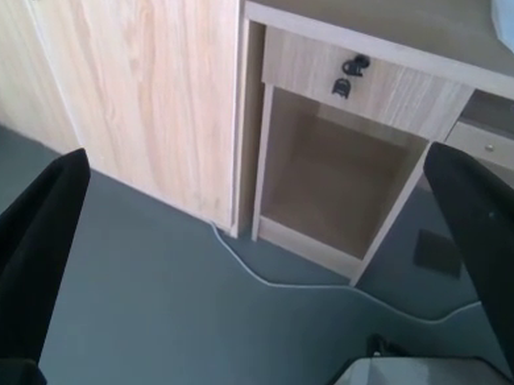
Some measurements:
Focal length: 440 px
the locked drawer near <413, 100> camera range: 61.9 centimeters
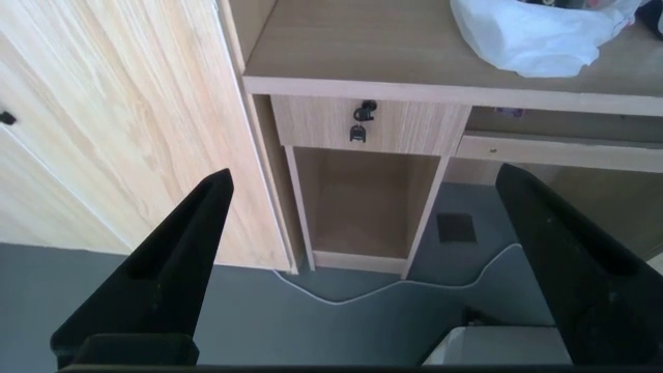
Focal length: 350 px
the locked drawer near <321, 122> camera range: 53.3 centimeters
